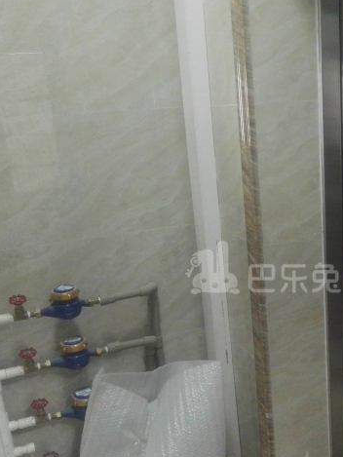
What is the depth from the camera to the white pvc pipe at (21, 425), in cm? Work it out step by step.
Opposite edges: (8, 427), (37, 419)
Real size parallel to the image plane: about 8.9 cm
Apparent size = sqrt((37 - 8)^2 + (427 - 419)^2) = 30 px
Focal length: about 630 px
Distance from the camera = focal length * real size / apparent size = 630 * 8.9 / 30 = 186.9 cm
